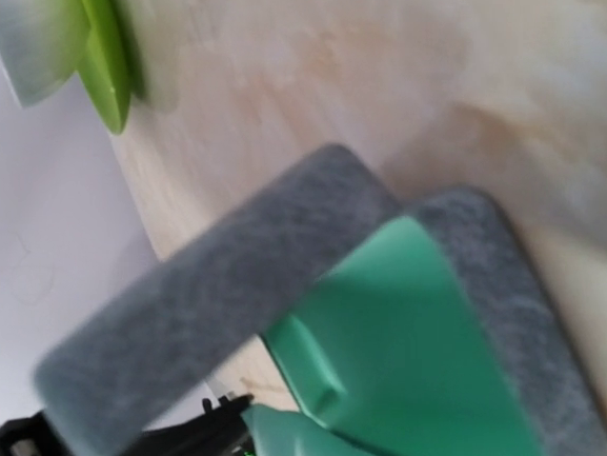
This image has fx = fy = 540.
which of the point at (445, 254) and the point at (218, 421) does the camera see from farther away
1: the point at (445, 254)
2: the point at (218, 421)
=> 2
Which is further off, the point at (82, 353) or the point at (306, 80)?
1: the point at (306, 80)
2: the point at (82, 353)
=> 1
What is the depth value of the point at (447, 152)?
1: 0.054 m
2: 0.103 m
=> 2
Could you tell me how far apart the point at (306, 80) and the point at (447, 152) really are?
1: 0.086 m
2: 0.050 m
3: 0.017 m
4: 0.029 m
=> 2
